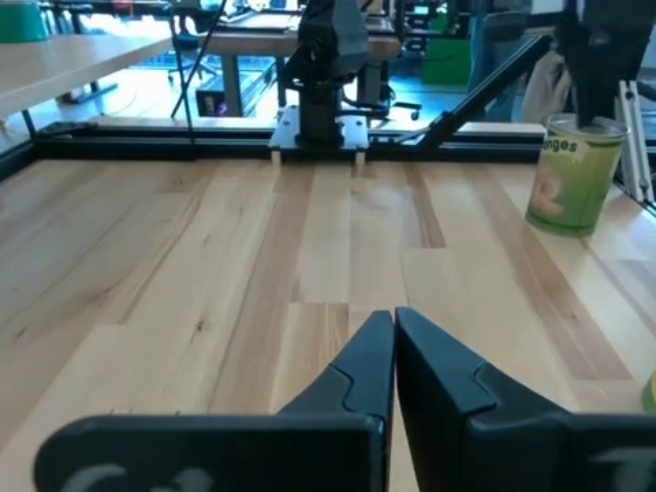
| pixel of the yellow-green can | (576, 175) |
